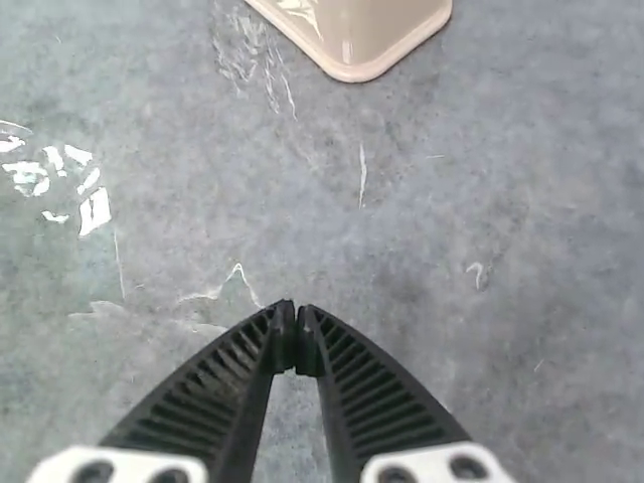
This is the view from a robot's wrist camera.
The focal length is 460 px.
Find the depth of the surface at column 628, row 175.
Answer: 6.9 in
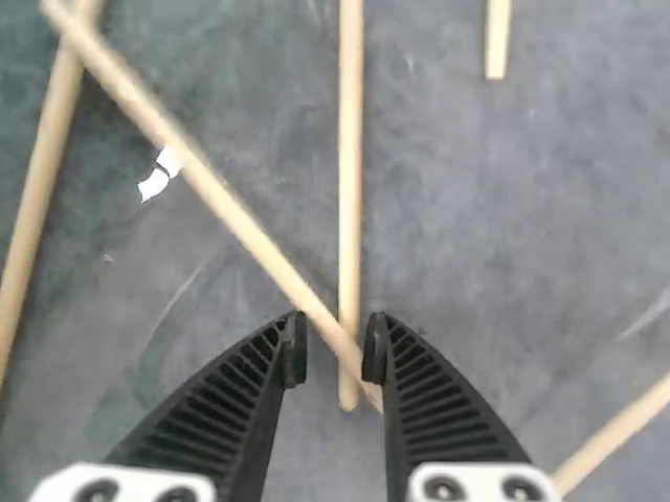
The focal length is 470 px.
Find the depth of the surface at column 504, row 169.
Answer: 5.1 in
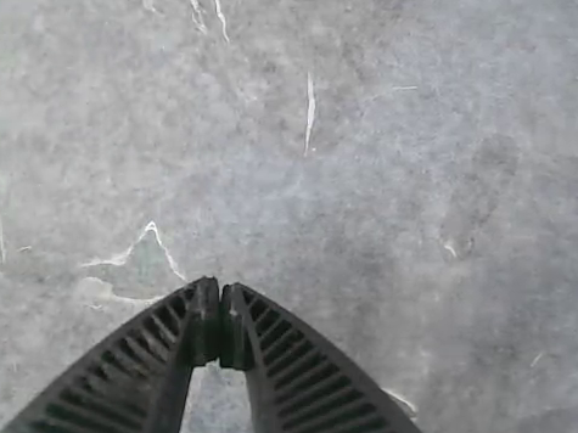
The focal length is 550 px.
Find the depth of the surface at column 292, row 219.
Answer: 6.6 in
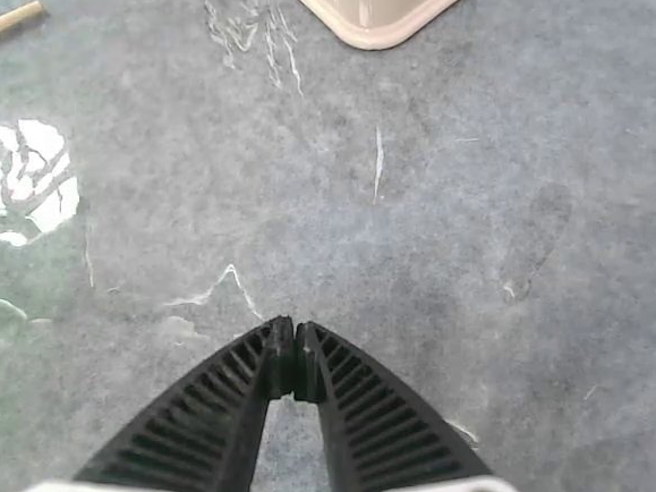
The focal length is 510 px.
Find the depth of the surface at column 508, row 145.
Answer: 6.9 in
